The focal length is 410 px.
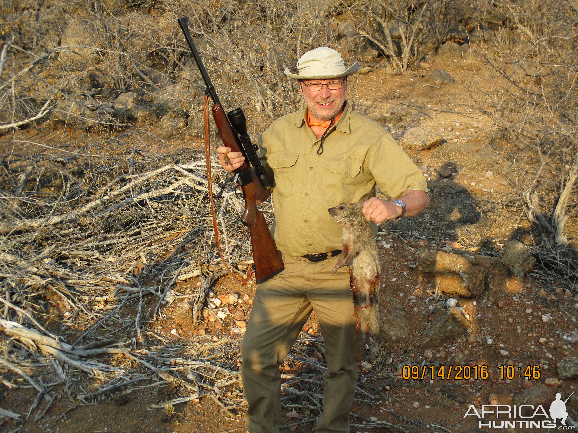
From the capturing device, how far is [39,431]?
3205 mm

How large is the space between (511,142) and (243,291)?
5.94 meters

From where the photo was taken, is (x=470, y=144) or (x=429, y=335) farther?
(x=470, y=144)

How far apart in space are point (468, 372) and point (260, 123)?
250 inches

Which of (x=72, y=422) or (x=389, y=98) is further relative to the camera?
(x=389, y=98)

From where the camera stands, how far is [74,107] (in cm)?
909

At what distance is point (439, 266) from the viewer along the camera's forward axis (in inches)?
172

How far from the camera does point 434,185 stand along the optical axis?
22.2ft

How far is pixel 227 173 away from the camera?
5812mm

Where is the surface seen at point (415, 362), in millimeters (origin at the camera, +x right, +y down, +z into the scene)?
(1179, 1367, 3838)

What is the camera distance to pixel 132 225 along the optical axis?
5.56 meters

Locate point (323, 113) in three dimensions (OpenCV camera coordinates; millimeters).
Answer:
(227, -677, 2699)

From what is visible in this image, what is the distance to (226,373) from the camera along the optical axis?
12.0 ft

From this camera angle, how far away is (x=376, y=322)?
9.28 ft

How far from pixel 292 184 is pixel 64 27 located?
14717 millimetres

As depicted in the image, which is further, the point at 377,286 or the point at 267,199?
the point at 267,199

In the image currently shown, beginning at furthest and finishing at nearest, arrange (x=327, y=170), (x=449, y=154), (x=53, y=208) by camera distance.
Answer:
(x=449, y=154)
(x=53, y=208)
(x=327, y=170)

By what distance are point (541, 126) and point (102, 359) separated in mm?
6160

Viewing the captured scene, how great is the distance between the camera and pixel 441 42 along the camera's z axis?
14156 millimetres

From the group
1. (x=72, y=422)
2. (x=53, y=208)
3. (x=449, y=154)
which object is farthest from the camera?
(x=449, y=154)

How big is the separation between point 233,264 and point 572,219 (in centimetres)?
453

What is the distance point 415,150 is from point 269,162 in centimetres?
547

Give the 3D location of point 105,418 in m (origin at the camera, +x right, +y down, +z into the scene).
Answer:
(-1.47, 1.62, 3.28)
